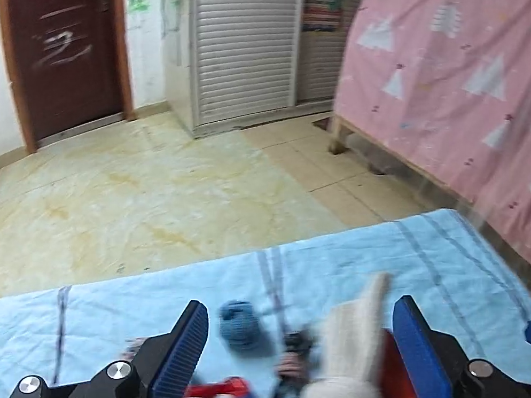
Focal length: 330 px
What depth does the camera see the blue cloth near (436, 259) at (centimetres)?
Close to 33.3 centimetres.

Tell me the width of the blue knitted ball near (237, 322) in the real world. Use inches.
The blue knitted ball near (237, 322): about 1.2 inches.

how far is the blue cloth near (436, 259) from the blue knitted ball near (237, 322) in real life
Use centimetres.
I get 22.2 centimetres.

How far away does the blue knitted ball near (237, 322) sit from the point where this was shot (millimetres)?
234 millimetres, roughly.

